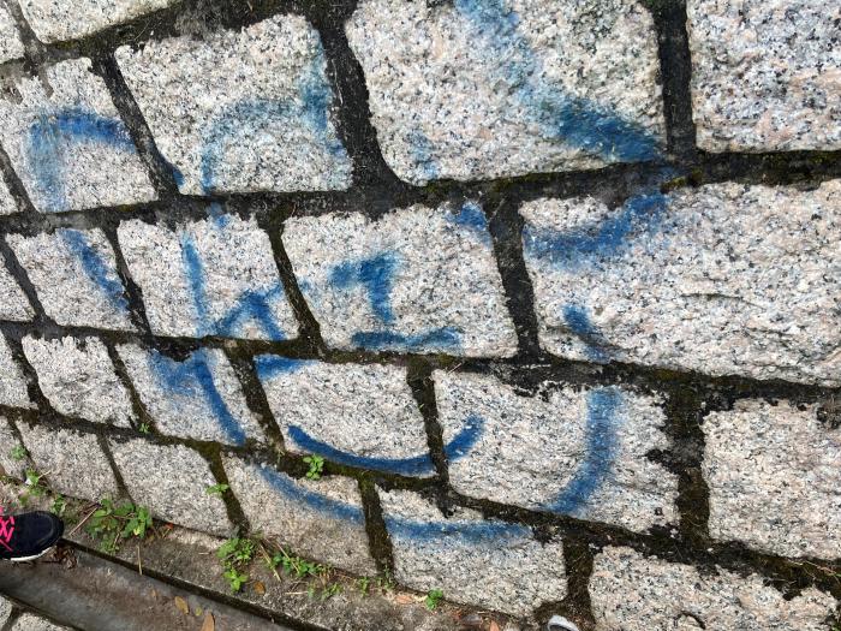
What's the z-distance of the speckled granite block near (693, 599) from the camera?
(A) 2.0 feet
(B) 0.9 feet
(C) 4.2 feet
(C) 4.2 feet
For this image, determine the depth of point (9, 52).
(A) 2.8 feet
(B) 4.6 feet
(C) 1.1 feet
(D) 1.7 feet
(B) 4.6 feet
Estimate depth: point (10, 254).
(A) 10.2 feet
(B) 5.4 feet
(B) 5.4 feet
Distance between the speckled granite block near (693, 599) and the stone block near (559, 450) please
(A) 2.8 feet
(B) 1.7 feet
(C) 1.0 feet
(C) 1.0 feet
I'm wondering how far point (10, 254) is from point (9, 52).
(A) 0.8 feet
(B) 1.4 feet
(B) 1.4 feet
